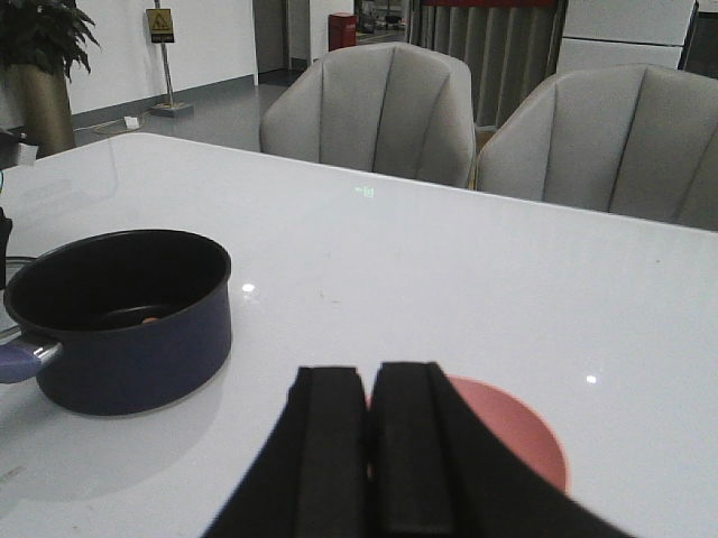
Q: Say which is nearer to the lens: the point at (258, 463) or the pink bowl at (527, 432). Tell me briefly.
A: The point at (258, 463), I think.
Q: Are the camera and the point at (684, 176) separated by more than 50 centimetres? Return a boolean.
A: True
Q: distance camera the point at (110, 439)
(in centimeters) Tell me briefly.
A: It's roughly 40.9 centimetres from the lens.
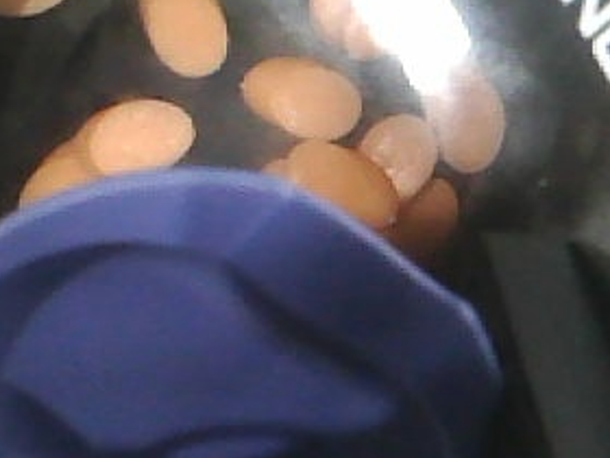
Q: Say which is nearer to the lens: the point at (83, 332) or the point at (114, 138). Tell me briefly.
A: The point at (83, 332), I think.
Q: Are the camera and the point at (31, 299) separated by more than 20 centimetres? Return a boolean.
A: False
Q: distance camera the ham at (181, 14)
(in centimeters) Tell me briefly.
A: It's roughly 22.7 centimetres from the lens.
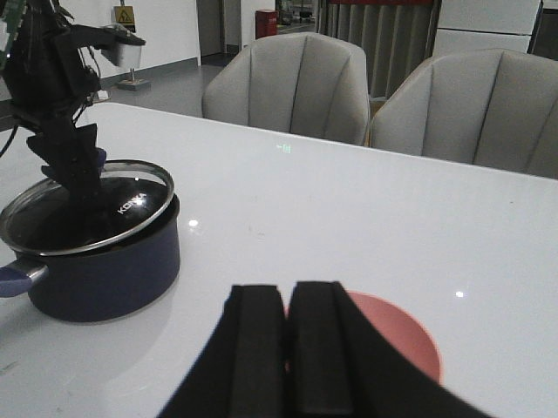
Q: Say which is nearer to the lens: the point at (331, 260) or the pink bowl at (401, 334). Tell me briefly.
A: The pink bowl at (401, 334), I think.
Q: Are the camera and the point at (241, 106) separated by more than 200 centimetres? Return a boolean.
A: False
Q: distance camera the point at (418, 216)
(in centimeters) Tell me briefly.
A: It's roughly 63.8 centimetres from the lens.
